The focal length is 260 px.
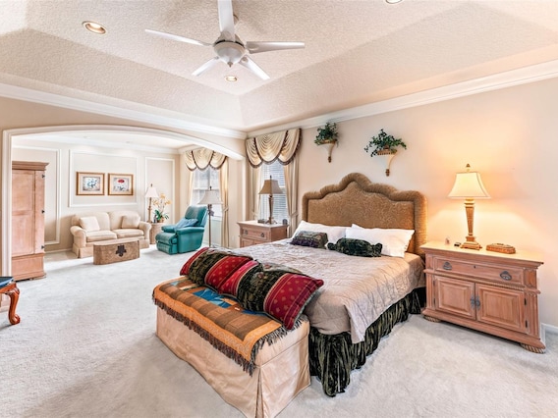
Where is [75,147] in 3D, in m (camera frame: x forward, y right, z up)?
(6.94, -5.39, 1.62)

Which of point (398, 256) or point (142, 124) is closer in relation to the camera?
point (398, 256)

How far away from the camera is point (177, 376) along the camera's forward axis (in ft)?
7.01

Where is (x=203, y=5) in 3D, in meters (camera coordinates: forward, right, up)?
(2.32, -0.66, 1.80)

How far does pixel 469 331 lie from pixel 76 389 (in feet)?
12.2

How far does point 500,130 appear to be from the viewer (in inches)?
122

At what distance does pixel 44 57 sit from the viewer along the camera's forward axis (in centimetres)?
296

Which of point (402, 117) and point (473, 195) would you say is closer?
point (473, 195)

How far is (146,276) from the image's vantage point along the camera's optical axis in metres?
4.75

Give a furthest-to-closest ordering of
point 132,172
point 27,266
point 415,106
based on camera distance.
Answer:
point 132,172 > point 27,266 > point 415,106

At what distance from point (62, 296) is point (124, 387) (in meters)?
2.65

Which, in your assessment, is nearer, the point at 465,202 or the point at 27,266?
the point at 465,202

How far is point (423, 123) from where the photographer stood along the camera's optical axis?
365 cm

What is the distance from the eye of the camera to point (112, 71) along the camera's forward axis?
3.35 meters

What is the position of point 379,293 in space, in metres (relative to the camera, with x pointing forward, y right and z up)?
(2.46, 0.95, -0.80)

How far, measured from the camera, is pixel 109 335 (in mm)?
2774

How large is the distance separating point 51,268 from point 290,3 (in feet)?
20.5

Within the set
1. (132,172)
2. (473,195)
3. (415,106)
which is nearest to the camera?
(473,195)

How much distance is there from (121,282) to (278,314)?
371 centimetres

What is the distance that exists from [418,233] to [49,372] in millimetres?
4206

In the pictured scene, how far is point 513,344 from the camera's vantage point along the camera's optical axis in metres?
2.58

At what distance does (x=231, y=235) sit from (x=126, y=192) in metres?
3.89

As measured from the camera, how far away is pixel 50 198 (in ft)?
21.7
